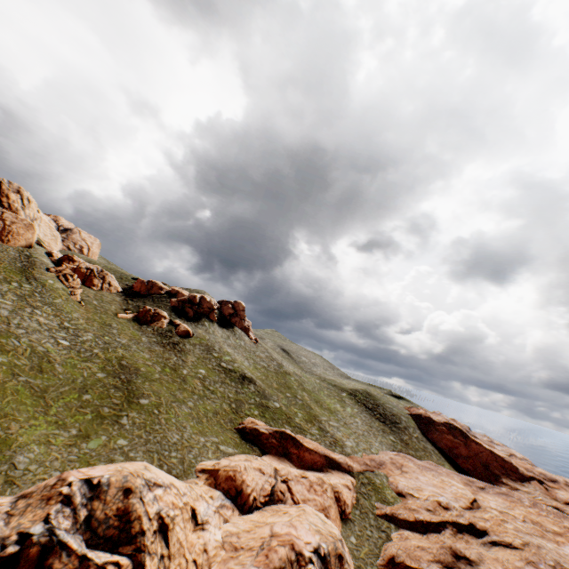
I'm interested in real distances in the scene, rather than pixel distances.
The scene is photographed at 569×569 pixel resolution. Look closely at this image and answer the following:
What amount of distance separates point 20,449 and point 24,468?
6.61 ft

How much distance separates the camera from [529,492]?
190ft

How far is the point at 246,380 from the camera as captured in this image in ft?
176

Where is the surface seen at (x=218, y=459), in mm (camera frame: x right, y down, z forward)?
(-7756, 20456, 33312)

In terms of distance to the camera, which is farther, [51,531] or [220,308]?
[220,308]

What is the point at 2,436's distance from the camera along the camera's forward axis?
23.9 metres

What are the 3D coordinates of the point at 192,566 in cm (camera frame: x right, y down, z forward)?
(-637, 1955, 1970)

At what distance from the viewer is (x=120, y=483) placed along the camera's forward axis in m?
19.0

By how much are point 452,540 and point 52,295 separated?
6581cm

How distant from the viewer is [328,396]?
66.1 metres

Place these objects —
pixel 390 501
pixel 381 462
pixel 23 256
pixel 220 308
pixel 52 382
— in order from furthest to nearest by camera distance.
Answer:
pixel 220 308
pixel 23 256
pixel 381 462
pixel 390 501
pixel 52 382

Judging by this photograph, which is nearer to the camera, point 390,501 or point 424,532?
point 424,532

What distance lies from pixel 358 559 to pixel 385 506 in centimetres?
959

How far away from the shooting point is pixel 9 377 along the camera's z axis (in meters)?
29.4

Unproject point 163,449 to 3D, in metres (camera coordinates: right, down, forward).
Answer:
(-12.99, 17.65, 30.45)

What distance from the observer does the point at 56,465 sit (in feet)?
78.7

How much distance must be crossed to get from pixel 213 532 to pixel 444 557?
23186 mm

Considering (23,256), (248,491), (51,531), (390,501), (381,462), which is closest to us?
(51,531)

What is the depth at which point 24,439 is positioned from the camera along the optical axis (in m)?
24.7

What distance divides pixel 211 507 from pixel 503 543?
33.6 metres

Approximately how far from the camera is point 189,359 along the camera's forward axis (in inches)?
2039

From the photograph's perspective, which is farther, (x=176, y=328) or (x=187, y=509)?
(x=176, y=328)

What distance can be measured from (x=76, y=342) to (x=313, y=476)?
37.4 m
